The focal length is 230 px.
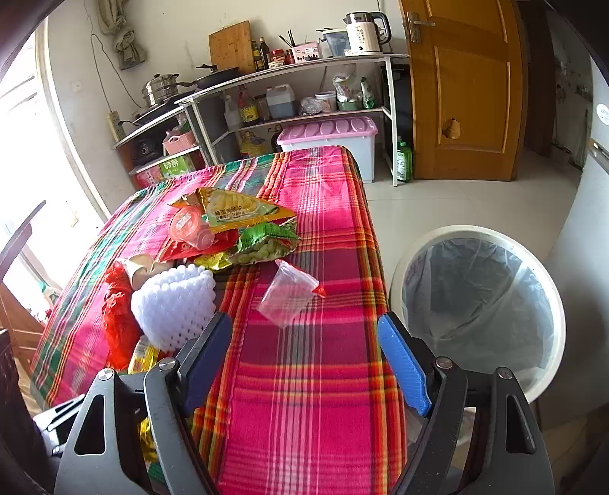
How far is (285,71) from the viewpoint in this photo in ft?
3.012

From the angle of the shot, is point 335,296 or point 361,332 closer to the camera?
point 361,332

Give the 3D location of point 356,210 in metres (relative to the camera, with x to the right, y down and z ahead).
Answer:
(0.061, -0.053, 0.264)

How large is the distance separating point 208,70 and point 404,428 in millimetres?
1878

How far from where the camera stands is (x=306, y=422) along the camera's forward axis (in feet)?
0.403

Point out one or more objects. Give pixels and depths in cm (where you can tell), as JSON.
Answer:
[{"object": "yellow snack bag", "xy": [239, 213], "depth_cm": 23.0}, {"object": "white kettle", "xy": [365, 32]}, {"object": "clear plastic cup", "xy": [286, 297]}, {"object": "pink-lidded storage box", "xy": [331, 133], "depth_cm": 107.5}, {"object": "wooden door", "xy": [464, 88], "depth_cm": 75.0}, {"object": "white bin", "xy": [479, 300], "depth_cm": 30.4}]

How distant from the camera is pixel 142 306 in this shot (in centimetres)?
14.1

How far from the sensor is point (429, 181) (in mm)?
1181

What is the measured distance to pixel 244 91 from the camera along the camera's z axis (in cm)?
114.0

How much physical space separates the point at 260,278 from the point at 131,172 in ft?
5.566

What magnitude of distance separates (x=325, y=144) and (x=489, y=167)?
1041 millimetres

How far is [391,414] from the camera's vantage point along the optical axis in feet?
0.381

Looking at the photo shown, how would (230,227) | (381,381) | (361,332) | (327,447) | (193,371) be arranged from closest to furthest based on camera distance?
(193,371) → (327,447) → (381,381) → (361,332) → (230,227)

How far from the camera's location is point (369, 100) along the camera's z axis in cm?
109.8

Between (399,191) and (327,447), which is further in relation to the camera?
(399,191)

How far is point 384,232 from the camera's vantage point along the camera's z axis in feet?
3.206

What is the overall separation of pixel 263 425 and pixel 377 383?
8.1cm

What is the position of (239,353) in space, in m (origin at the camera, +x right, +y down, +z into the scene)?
(-0.050, 0.075, 0.166)
